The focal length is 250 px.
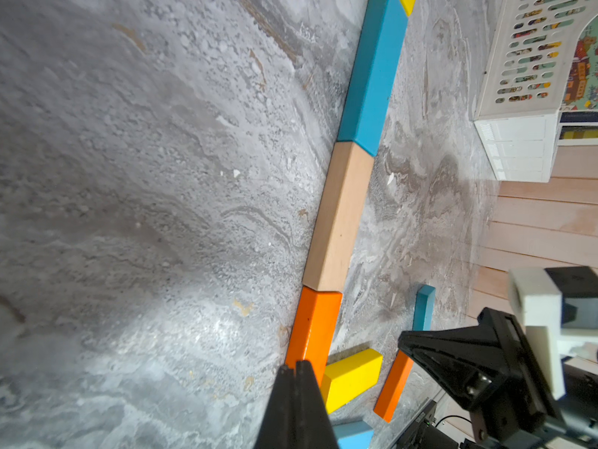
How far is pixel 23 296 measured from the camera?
0.244ft

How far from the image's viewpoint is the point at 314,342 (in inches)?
6.42

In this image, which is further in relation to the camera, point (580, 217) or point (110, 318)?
point (580, 217)

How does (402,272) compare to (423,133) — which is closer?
(423,133)

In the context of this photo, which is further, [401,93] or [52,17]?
[401,93]

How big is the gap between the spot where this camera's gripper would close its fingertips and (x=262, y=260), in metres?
0.059

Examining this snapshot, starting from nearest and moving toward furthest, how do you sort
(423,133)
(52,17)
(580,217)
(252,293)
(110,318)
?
1. (52,17)
2. (110,318)
3. (252,293)
4. (423,133)
5. (580,217)

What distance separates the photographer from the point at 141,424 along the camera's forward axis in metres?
0.106

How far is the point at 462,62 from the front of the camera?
1.001 ft

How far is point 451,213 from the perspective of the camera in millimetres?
388

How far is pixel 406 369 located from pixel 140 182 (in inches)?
13.82

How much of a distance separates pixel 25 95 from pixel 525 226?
2.882ft

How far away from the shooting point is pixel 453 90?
11.77 inches

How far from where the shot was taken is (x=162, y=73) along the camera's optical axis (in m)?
0.091

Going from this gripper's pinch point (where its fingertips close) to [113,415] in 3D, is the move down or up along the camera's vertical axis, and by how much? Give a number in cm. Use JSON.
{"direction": "down", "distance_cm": 1.9}

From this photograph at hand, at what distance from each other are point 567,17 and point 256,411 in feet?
1.764

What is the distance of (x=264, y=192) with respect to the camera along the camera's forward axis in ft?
0.433

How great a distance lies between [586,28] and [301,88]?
18.36 inches

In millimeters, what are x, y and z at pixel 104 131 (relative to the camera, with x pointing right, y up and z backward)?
(-64, 29, -82)

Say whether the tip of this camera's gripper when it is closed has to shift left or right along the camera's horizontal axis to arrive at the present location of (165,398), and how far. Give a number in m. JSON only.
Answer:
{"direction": "left", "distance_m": 0.059}

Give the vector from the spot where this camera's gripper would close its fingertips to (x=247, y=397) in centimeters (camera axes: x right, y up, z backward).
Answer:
(-2.9, -4.5, -5.4)

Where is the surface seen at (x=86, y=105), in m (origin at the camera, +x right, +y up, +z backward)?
(-0.067, 0.035, -0.078)

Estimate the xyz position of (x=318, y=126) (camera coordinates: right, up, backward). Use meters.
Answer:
(0.012, 0.055, -0.152)

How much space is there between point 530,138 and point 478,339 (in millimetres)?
331

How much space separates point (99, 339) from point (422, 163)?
29.6 centimetres

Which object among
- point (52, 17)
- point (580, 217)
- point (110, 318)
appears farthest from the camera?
point (580, 217)

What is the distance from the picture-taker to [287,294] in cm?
15.8
